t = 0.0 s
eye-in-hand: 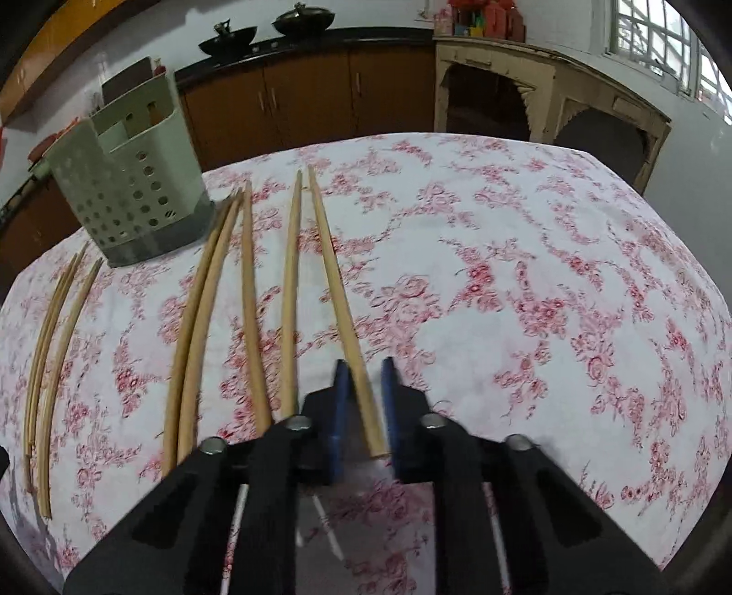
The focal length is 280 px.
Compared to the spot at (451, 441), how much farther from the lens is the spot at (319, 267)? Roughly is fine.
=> 108 millimeters
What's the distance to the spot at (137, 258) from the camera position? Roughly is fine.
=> 192 millimeters
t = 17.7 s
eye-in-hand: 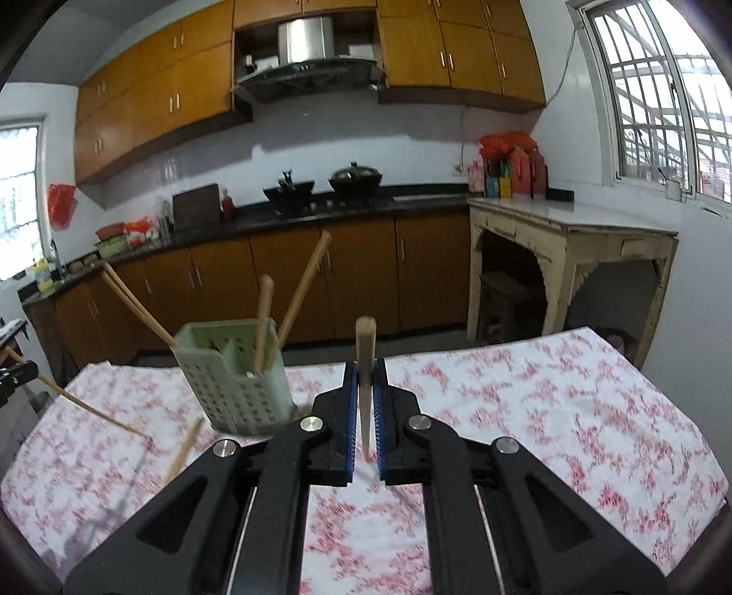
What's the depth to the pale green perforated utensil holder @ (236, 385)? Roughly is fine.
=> 289 millimeters
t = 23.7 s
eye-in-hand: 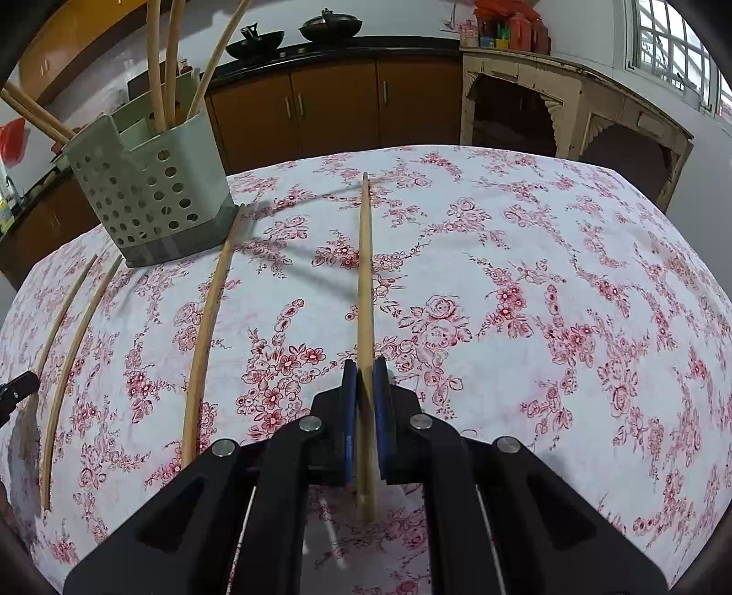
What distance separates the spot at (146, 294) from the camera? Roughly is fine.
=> 179 millimeters
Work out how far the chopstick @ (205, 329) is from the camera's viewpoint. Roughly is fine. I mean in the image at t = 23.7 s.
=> 150 millimeters
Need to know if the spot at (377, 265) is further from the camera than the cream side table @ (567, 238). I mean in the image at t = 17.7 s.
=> yes
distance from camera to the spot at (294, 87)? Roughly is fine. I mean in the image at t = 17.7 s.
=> 1361 millimeters
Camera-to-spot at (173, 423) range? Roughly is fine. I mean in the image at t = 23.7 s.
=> 114 millimeters
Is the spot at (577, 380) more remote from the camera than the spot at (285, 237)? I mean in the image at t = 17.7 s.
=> no
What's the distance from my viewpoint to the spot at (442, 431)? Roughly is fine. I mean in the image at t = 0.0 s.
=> 72 millimeters
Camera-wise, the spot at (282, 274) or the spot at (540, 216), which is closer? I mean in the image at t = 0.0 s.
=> the spot at (282, 274)
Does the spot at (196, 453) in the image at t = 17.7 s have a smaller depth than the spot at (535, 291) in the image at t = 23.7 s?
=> no
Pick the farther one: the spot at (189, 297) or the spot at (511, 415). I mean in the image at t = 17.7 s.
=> the spot at (189, 297)
